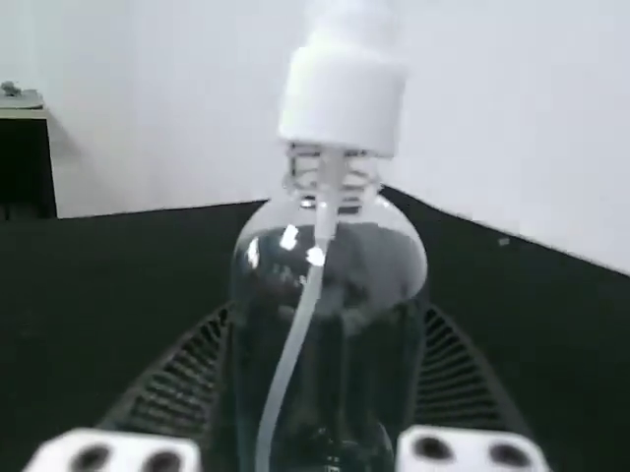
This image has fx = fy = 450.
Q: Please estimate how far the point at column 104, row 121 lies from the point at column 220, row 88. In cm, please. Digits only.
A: 86.8
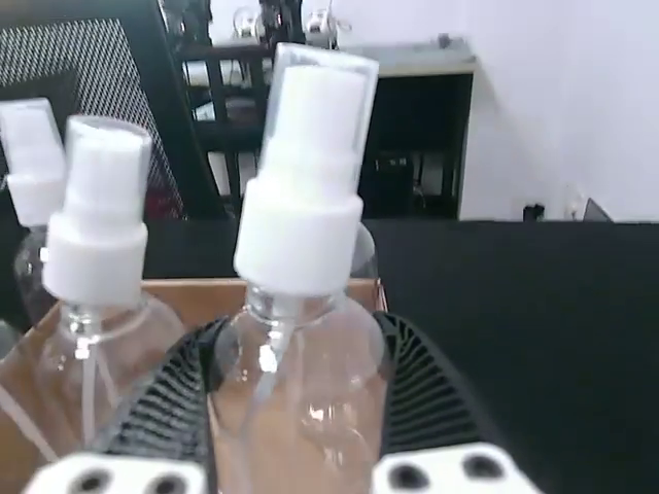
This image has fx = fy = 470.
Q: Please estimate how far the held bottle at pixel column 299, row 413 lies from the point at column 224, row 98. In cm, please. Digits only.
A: 135.2
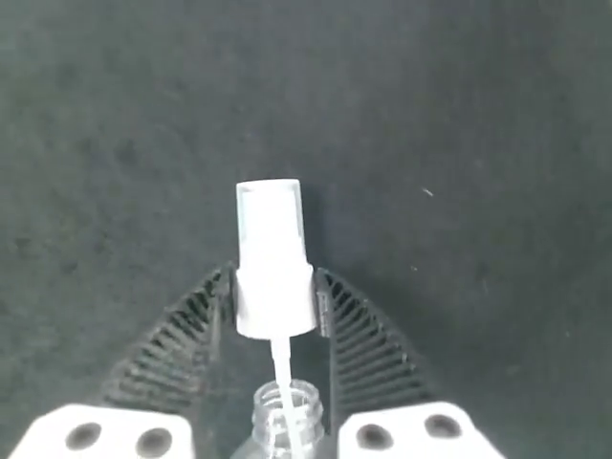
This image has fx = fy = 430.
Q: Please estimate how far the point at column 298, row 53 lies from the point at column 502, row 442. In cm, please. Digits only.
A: 15.3
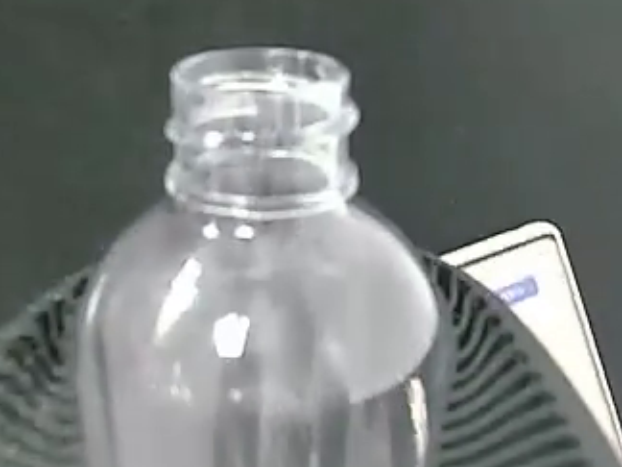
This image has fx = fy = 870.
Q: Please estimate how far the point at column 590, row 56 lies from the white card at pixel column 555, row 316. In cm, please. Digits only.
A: 10.5
